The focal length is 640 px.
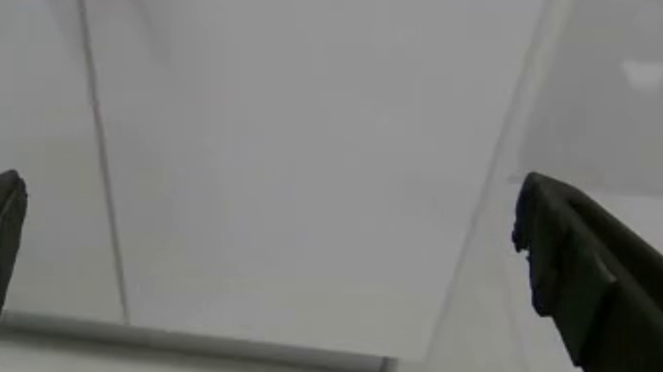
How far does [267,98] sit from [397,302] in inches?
11.67

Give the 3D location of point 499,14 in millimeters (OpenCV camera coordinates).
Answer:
(127, -134, 531)

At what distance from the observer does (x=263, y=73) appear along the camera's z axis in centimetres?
57.0

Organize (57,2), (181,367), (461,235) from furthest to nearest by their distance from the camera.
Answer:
(181,367)
(461,235)
(57,2)

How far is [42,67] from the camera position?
57.3 cm

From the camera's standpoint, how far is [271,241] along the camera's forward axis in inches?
27.34

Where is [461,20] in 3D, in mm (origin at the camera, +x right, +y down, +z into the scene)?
(100, -131, 534)

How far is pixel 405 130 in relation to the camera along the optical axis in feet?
1.967

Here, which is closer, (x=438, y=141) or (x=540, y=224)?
(x=540, y=224)

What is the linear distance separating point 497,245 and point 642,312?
1.029 m

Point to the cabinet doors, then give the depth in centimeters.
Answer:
(255, 71), 56.9 centimeters

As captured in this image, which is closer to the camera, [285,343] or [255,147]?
[255,147]

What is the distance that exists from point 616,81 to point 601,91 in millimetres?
29

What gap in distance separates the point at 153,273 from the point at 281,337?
0.597ft

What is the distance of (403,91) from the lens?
57.4cm

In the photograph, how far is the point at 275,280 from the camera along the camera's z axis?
28.91 inches

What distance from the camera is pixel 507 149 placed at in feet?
1.971

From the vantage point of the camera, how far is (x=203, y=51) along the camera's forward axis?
0.558 meters
